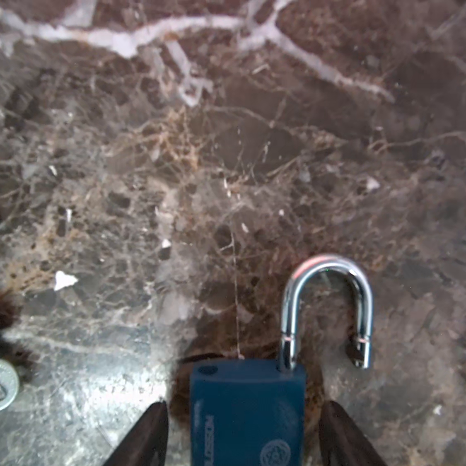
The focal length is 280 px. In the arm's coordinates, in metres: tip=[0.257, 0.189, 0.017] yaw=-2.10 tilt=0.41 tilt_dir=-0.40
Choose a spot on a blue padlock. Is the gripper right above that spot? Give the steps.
Blue padlock: pixel (249, 394)
Going straight down, the gripper lands at: (238, 417)
Gap right in the picture ≈ 0.003 m
Gap up in the picture ≈ 0.011 m
Picture right, in the arm's axes = (cos(yaw), sin(yaw)) = (cos(-2.10), sin(-2.10)) = (-0.505, -0.863)
Picture up, in the arm's axes = (-sin(yaw), cos(yaw)) = (0.863, -0.505)
Move = gap right × picture right + gap up × picture up = 0.003 × (-0.505, -0.863) + 0.011 × (0.863, -0.505) = (0.008, -0.008) m
New position = tip + move = (0.257, 0.189) + (0.008, -0.008) = (0.265, 0.181) m
Distance to move = √(0.008² + (-0.008)²) = 0.011 m
Lined up (within 0.02 m)? 0.011 < 0.02, so yes
